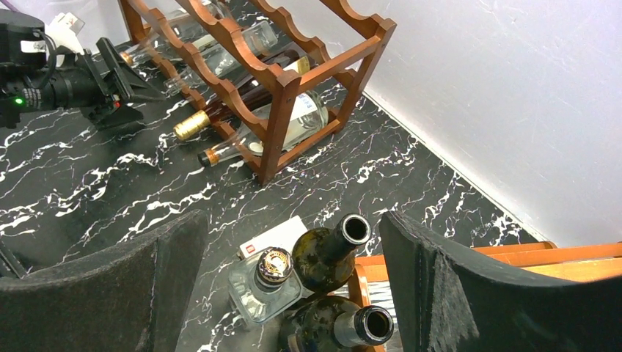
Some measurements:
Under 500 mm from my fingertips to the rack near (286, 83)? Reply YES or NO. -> YES
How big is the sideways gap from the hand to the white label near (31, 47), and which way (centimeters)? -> 32.0 cm to the left, approximately.
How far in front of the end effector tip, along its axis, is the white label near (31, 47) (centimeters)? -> About 28.1 cm along the axis.
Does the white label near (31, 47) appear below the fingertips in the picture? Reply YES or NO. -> NO.
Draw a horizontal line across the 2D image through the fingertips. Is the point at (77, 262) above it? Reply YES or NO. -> NO.
